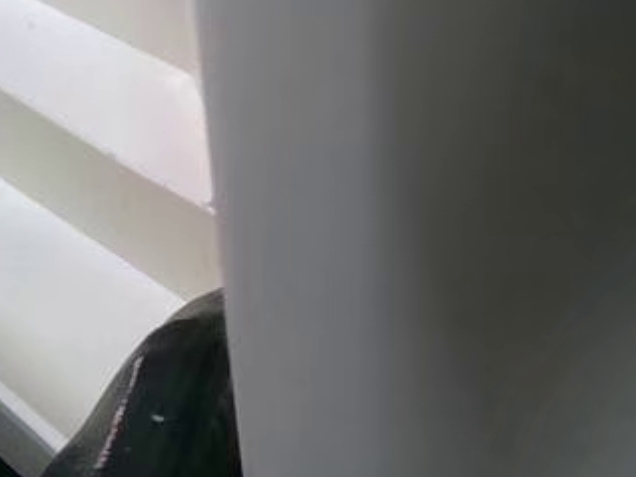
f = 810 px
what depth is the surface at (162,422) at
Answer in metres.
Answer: The surface at (162,422) is at a depth of 0.061 metres.
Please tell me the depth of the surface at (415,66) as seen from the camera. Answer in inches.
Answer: Along the camera's viewing axis, the surface at (415,66) is 2.0 inches out.
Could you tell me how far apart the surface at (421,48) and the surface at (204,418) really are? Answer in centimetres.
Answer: The vector from the surface at (421,48) to the surface at (204,418) has a length of 3.2 centimetres.
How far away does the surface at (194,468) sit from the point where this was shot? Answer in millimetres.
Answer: The distance between the lens and the surface at (194,468) is 58 millimetres.
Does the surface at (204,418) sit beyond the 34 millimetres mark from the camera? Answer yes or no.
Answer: Yes.
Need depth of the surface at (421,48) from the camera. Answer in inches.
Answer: The range from the camera to the surface at (421,48) is 1.9 inches.
